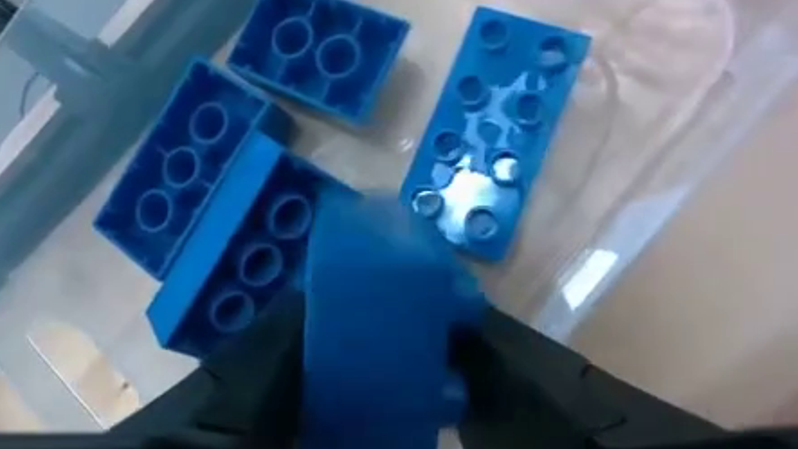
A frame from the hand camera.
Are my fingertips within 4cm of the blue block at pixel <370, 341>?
yep

